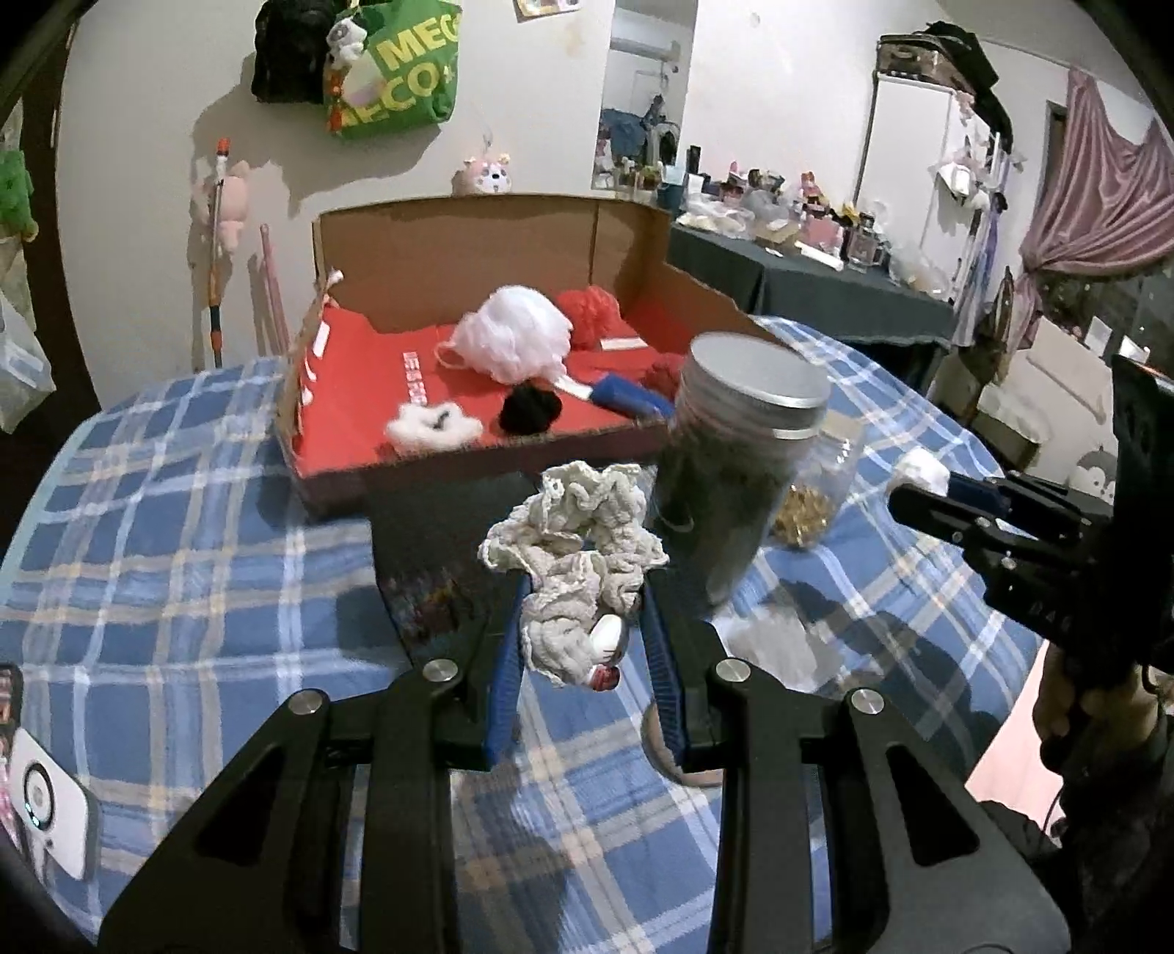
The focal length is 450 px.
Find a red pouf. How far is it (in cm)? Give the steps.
Position in the image: (591, 312)
Endpoints: (584, 288), (602, 339)
Span in pixels = sqrt((602 - 584)^2 + (339 - 288)^2) = 54 px
True span: about 5.1 cm
Distance = focal length * true span / span in pixels = 450 * 5.1 / 54 = 42.5 cm
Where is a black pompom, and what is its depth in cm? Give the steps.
Position in the image: (529, 410)
Endpoints: (503, 404), (553, 421)
Span in pixels = sqrt((553 - 503)^2 + (421 - 404)^2) = 53 px
True span: about 3.5 cm
Distance = focal length * true span / span in pixels = 450 * 3.5 / 53 = 29.7 cm
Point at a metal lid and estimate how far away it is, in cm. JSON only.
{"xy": [759, 370], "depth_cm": 14.9}
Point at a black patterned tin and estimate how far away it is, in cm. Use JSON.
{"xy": [434, 535], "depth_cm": 15.2}
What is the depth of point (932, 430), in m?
0.39
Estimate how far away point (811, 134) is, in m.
1.28
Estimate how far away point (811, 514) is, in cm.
24.3
